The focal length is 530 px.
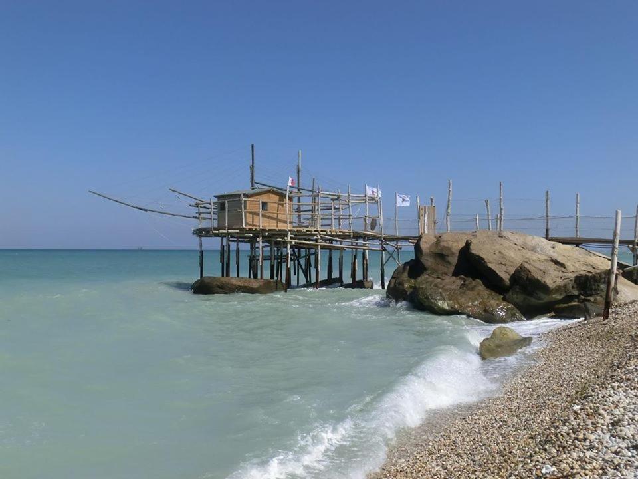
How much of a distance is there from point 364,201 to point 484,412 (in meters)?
21.5

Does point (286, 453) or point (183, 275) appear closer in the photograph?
point (286, 453)

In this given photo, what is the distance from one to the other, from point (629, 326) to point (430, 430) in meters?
6.04

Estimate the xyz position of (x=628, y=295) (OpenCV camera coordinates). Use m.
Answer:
(9.14, 1.64, 15.55)

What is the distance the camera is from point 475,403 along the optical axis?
8.26m

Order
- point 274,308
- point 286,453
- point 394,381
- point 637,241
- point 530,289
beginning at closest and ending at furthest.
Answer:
point 286,453 < point 394,381 < point 530,289 < point 274,308 < point 637,241

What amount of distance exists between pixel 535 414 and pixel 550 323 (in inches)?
370

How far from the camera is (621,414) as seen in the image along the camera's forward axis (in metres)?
5.93

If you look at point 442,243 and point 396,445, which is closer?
point 396,445

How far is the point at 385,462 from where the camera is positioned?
625 centimetres

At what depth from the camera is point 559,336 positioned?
1242 cm

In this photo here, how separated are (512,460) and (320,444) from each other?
96.0 inches

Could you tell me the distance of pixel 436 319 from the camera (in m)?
17.1

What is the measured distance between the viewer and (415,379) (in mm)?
9539

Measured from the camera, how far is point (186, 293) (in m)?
27.3

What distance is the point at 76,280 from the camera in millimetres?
44531

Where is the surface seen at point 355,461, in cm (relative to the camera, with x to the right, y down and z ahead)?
(43, 266, 632)

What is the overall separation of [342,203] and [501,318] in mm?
13597

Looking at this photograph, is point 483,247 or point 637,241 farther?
point 637,241

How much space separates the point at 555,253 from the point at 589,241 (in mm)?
7102

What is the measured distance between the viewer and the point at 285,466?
20.5 ft

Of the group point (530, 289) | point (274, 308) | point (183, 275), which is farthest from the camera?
point (183, 275)

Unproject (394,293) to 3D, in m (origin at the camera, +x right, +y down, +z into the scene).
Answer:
(3.00, 2.15, 20.91)
